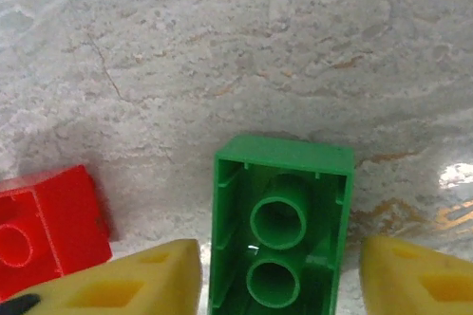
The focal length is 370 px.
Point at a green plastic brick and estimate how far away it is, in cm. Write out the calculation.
Pixel: (281, 191)
Edges: (212, 233), (343, 248)
Size in pixels = sqrt((343 - 212)^2 + (248 - 233)^2) = 132 px
Real size: about 3.1 cm
Distance from the camera = focal length * real size / size in pixels = 370 * 3.1 / 132 = 8.7 cm
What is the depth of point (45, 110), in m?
0.117
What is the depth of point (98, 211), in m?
0.116
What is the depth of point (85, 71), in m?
0.112
